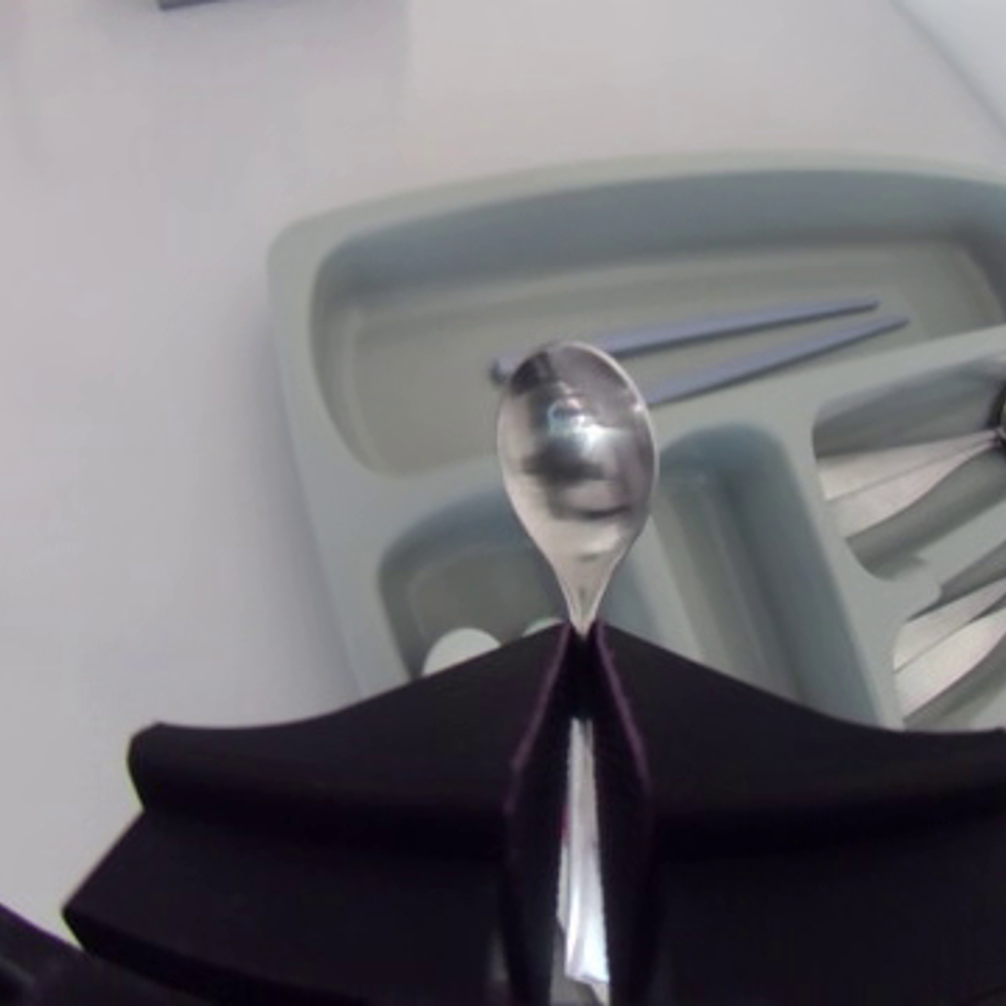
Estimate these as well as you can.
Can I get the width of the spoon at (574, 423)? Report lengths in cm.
2.3 centimetres
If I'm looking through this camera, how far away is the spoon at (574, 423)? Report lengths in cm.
9.7 centimetres
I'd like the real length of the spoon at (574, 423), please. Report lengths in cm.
3.8 centimetres
